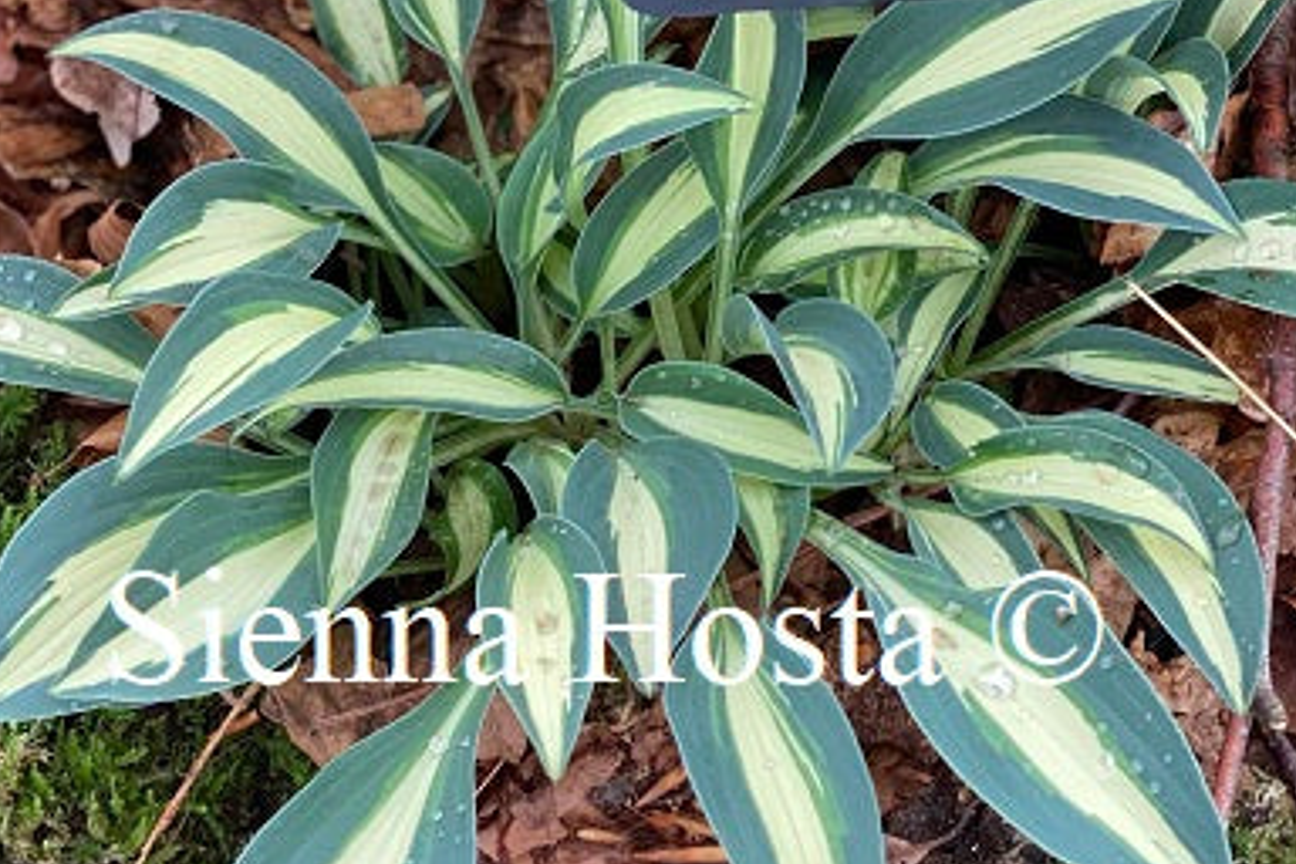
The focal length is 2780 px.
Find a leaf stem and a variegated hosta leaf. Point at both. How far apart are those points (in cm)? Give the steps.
Leaf stem: at (993, 278), depth: about 59.7 cm
Variegated hosta leaf: at (1054, 737), depth: about 52.1 cm
Gap across the image: about 9.0 cm
Depth gap = 59.7 - 52.1 = 7.6 cm
Distance = sqrt(gap across the image^2 + depth gap^2) = sqrt(9.0^2 + 7.6^2) = 11.8 cm
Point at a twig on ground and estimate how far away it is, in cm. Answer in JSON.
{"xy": [194, 777], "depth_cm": 57.7}
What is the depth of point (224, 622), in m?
0.541
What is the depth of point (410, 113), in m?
0.634
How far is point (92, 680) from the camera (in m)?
0.536
